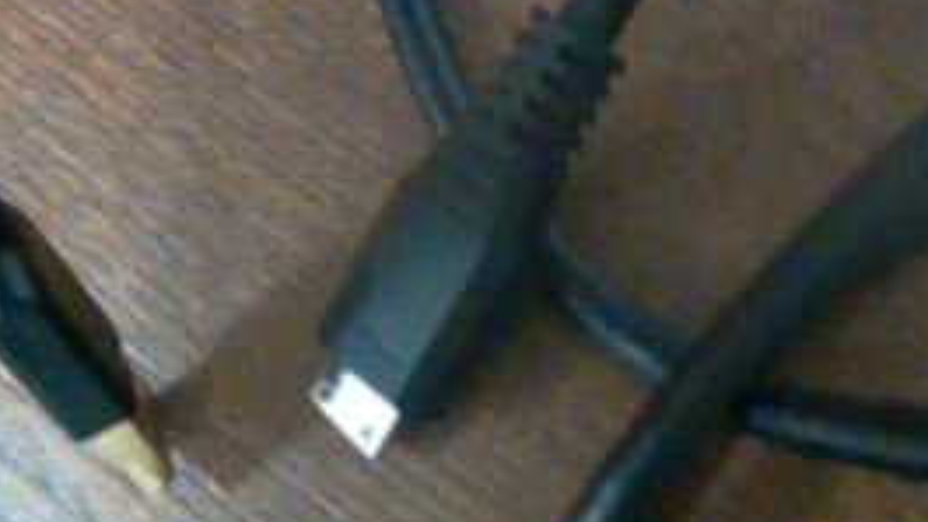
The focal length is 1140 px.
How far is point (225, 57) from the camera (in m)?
0.131
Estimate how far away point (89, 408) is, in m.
0.111
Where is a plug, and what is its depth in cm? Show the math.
Location: (442, 275)
Opposite edges: (348, 437), (579, 32)
Size in the image = √((579 - 348)² + (437 - 32)²) = 466 px
Physical size ≈ 4.4 cm
Depth = focal length · physical size / size in the image = 1140 · 4.4 / 466 = 10.8 cm
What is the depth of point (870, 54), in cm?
11.3
